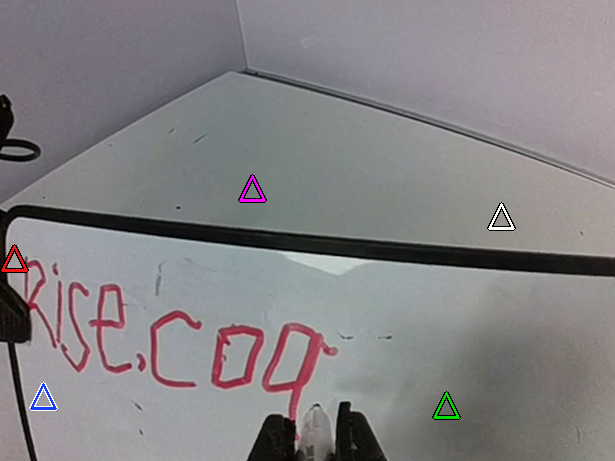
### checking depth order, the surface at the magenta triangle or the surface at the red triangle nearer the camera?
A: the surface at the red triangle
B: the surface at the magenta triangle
A

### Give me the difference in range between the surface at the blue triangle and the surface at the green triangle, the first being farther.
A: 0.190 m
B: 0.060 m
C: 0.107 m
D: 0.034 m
B

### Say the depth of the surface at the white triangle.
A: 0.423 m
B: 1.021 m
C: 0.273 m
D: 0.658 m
A

